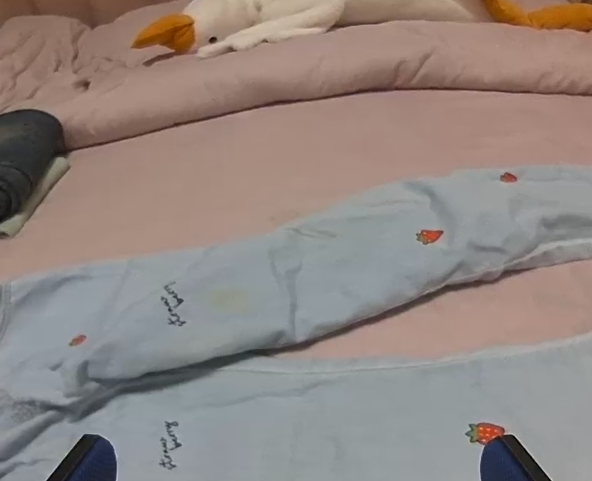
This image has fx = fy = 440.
What's the distance to point [370, 174] from the camera position?
Answer: 17.7 in
Let me know the depth of point [249, 45].
Answer: 27.7 in
What depth does the camera see point [277, 247] at?
Answer: 12.1 in
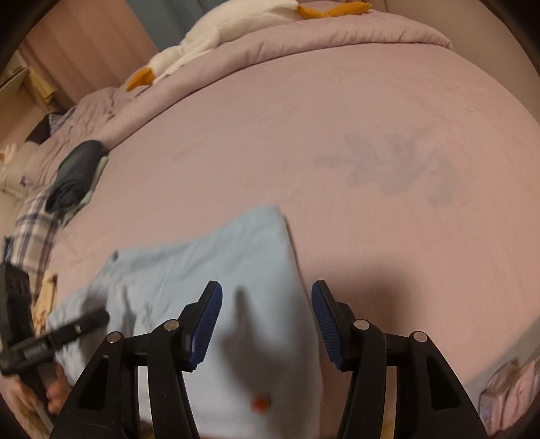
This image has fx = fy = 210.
What's the distance to point [125, 112] from the camera position?
Answer: 18.2 in
Let me know the depth of point [128, 123].
Answer: 18.3 in
What depth does the camera see point [143, 225] at?
Answer: 10.1 in
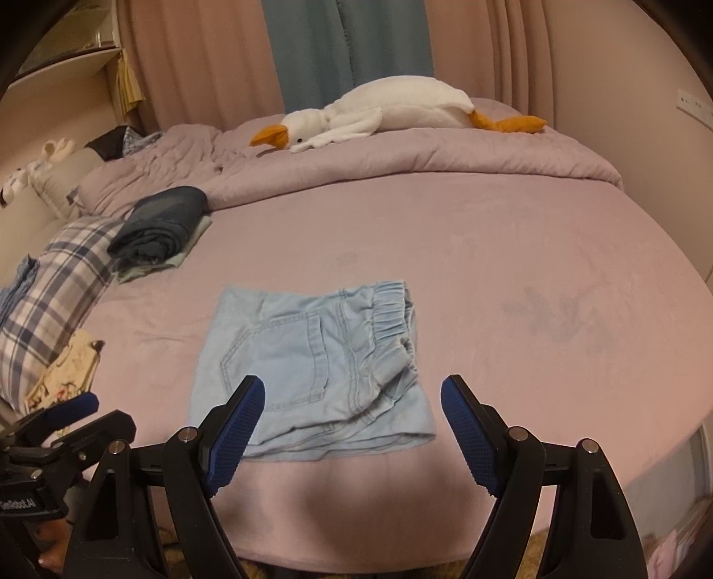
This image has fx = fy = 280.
What's the distance to point [170, 273] from the camera position?
Answer: 18.8 in
Let me know the depth of point [216, 199].
Answer: 24.0 in
What depth does the camera see point [268, 453] at?
Answer: 8.7 in
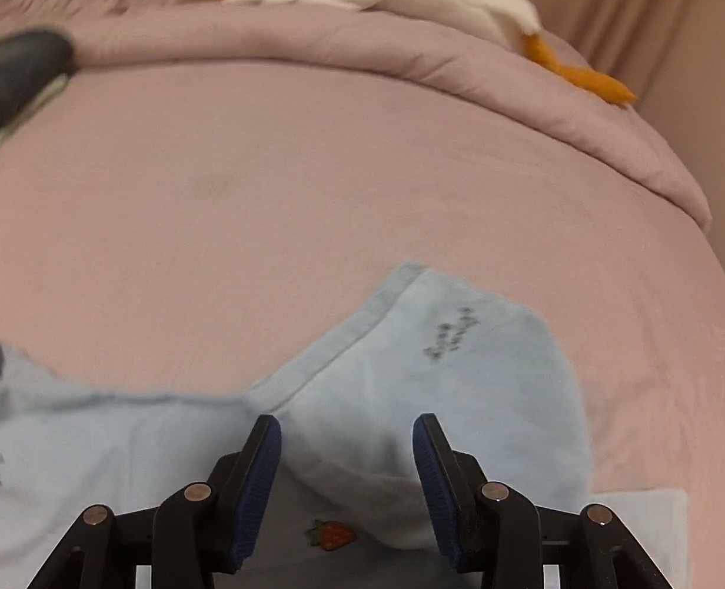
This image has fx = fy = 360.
What's the distance to point [311, 27] from the camera position?
Answer: 15.7 in
Let me know the depth of point [77, 376].
Answer: 5.7 in
What depth does the camera see point [471, 325] at?
Answer: 7.3 in
